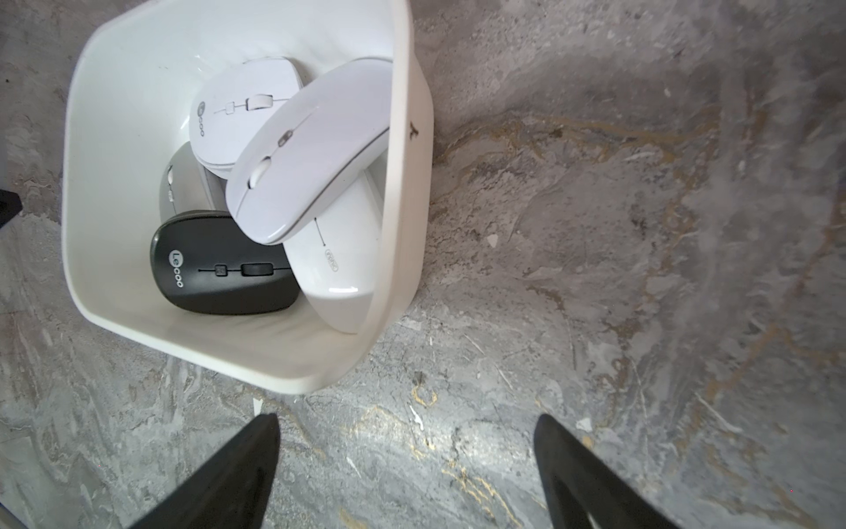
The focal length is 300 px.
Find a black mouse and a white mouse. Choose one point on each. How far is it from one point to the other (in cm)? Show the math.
Black mouse: at (218, 272), depth ≈ 17.2 cm
White mouse: at (242, 96), depth ≈ 17.6 cm
Offset across the image ≈ 9.8 cm
Depth offset = 17.6 − 17.2 = 0.4 cm
Distance = √(offset across the image² + depth offset²) = √(9.8² + 0.4²) = 9.8 cm
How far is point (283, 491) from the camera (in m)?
0.20
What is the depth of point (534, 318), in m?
0.14
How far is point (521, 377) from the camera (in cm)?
14.3
